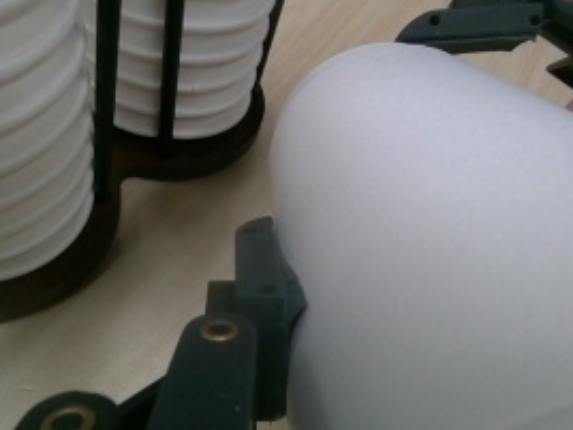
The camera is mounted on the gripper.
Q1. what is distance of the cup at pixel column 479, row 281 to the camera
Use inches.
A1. 2.4in

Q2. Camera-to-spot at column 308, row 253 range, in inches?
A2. 3.5in

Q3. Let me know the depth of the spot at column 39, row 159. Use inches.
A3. 5.0in

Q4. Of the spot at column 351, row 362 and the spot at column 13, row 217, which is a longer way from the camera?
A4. the spot at column 13, row 217

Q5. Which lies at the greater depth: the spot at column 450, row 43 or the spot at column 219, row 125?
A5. the spot at column 219, row 125

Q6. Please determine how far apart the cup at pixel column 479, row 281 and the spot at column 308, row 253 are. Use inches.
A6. 1.4in

